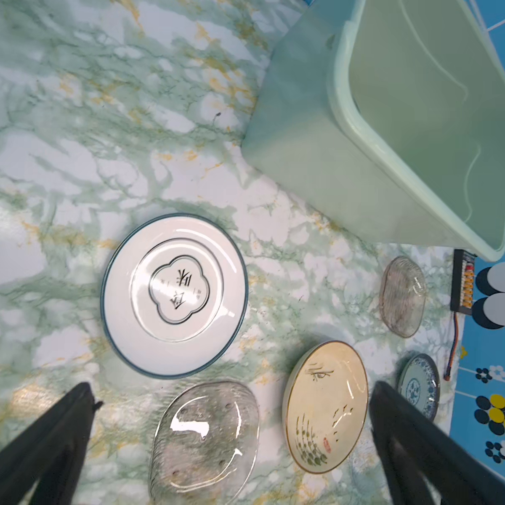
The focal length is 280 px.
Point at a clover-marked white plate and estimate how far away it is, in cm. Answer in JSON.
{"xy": [175, 279], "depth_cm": 34.6}
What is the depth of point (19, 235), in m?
0.275
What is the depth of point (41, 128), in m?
0.287
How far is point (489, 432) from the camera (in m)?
0.653
